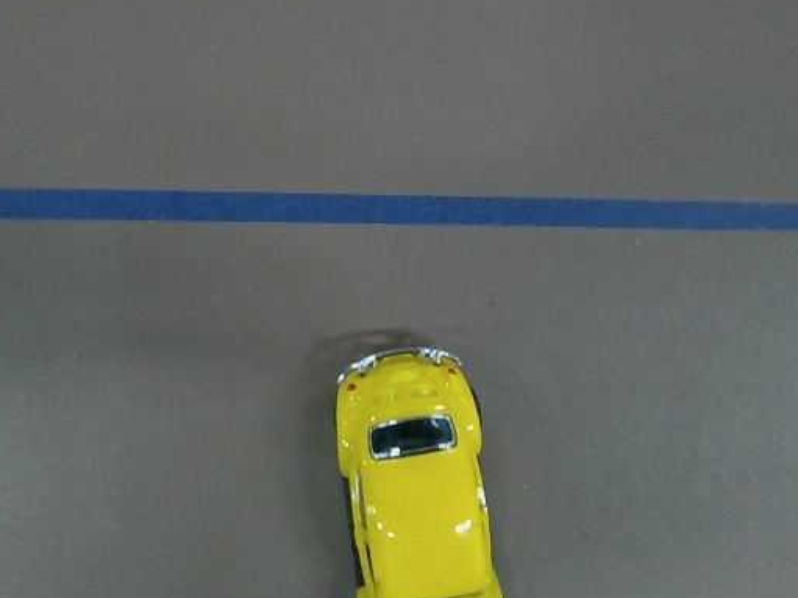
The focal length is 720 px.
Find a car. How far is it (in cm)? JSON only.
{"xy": [408, 409], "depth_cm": 22.3}
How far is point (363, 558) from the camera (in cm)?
21.8
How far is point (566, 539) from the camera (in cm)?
25.6
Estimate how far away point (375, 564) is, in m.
0.213
